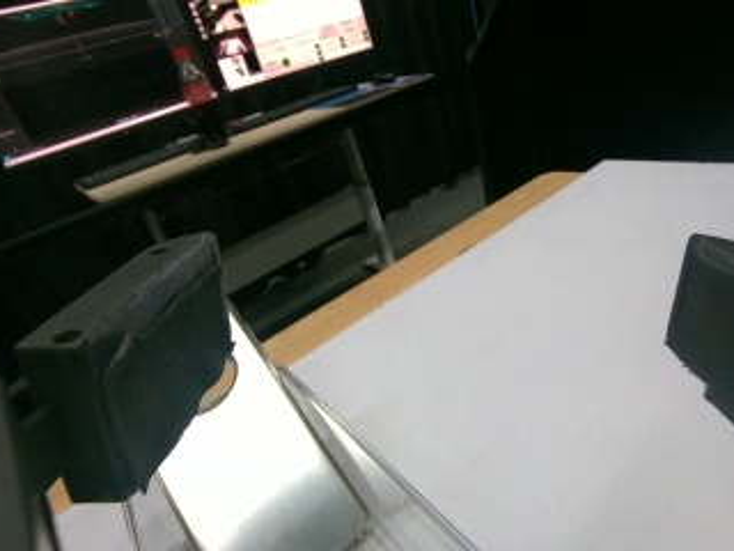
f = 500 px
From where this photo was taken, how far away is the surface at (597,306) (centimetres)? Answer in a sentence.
Relative to the camera, the surface at (597,306) sits at a depth of 38.1 cm.
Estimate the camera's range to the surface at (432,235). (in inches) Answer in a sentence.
In this image, the depth of the surface at (432,235) is roughly 89.0 in.
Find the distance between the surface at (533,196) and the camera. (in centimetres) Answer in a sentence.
Looking through the camera, the surface at (533,196) is about 67.0 cm away.
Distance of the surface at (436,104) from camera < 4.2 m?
yes
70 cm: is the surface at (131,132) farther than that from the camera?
yes
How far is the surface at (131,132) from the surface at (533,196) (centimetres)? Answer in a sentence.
The Euclidean distance from the surface at (131,132) to the surface at (533,196) measures 129.2 cm.
